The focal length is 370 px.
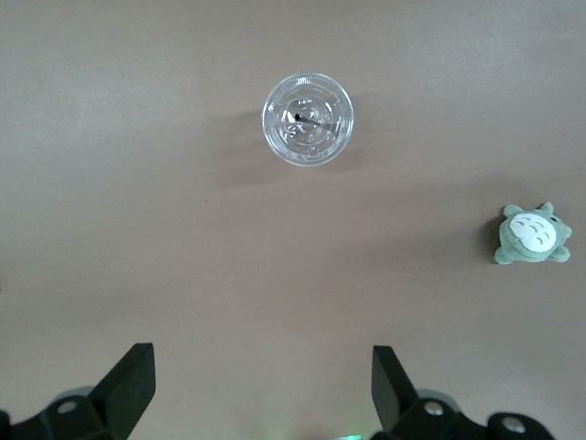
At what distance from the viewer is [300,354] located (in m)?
0.630

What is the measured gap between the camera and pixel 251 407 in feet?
2.145

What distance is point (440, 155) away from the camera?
556mm

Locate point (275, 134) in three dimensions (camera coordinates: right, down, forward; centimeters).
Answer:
(-1.9, -9.2, 40.3)

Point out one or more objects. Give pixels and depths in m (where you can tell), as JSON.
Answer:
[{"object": "grey-green plush", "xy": [532, 234], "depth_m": 0.526}, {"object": "clear cup", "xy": [309, 119]}]

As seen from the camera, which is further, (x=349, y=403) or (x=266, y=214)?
(x=349, y=403)

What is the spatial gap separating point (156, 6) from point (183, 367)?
1.815 feet

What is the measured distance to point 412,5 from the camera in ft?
1.654

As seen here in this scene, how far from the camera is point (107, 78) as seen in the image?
51.0 centimetres

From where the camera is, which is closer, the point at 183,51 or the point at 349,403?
the point at 183,51

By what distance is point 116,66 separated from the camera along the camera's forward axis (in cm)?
50.6

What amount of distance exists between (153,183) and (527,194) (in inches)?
22.53

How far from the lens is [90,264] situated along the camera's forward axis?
57.5 centimetres

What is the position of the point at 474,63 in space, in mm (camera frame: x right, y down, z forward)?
(259, -222, 526)

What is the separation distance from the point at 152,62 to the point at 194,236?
0.253m

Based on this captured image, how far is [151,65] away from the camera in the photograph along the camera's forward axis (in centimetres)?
50.8

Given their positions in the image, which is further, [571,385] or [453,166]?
[571,385]

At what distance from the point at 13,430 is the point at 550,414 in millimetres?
856
